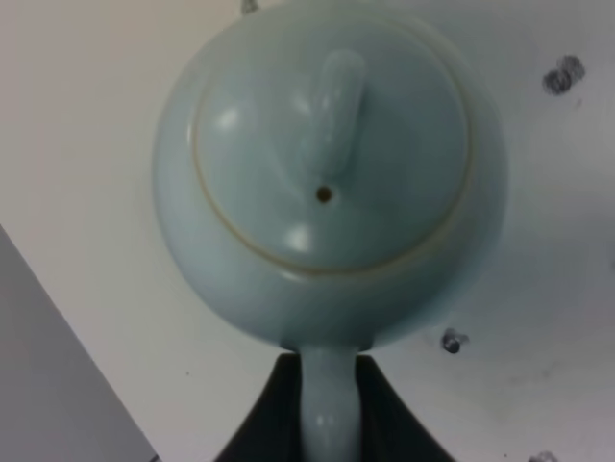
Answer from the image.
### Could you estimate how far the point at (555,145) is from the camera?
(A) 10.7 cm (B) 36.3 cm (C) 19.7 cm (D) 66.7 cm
C

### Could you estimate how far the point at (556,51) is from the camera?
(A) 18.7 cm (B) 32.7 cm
A

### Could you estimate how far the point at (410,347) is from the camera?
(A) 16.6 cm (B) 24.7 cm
B

